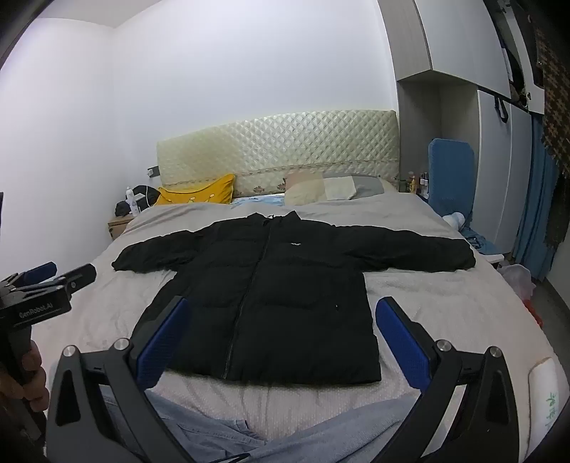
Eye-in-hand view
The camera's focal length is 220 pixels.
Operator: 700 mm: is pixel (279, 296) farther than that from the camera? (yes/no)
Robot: No.
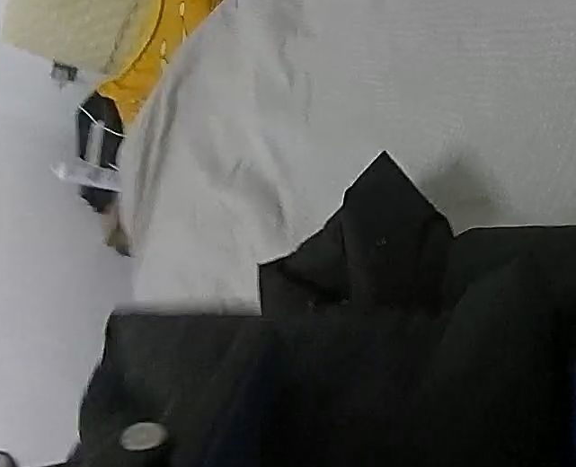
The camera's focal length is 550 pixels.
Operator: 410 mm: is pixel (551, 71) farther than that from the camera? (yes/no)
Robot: No.
